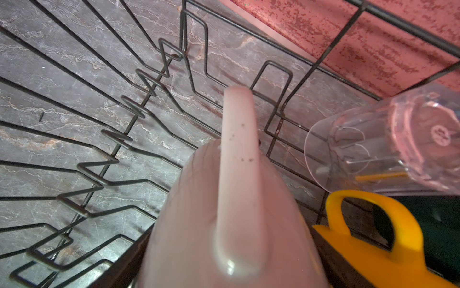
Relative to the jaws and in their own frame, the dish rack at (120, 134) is 126 mm to the left, 6 mm up and 116 mm forward.
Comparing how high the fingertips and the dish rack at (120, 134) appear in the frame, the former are lower.
